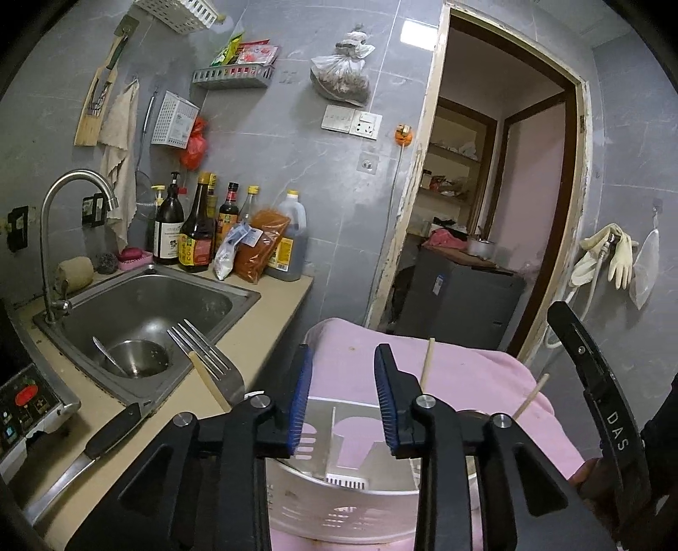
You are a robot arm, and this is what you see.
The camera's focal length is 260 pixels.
Input: What distance separates pixel <483, 322> from the camera? (Unit: millimeters) Leave out the unit.
Output: 1236
Input: What distance separates pixel <155, 267> from the camera? (Unit: millimeters) Leave out the unit.
Output: 583
Input: What distance separates pixel <143, 360> from the camera? (Unit: millimeters) Leave out the unit.
Output: 428
